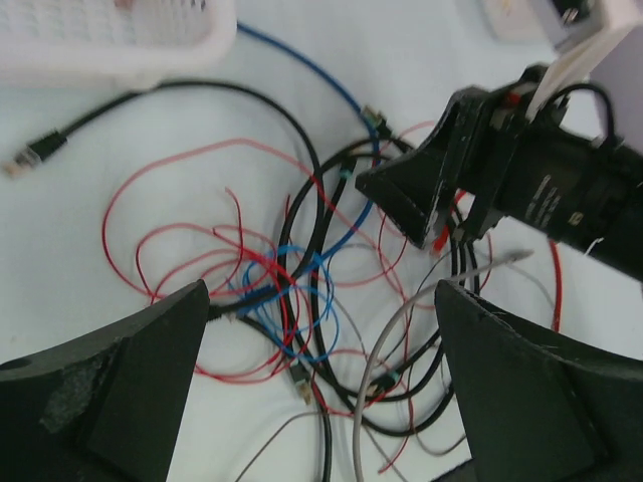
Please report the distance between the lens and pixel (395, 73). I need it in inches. Around 17.2 in.
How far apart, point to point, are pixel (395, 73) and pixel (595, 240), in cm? Estimated: 30.4 cm.
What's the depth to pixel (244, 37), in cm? Looks like 35.6 cm.
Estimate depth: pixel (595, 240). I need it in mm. Roughly 206 mm from the viewpoint.
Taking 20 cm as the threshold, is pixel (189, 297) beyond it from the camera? No
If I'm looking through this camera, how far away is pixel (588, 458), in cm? Roughly 6.7 cm.
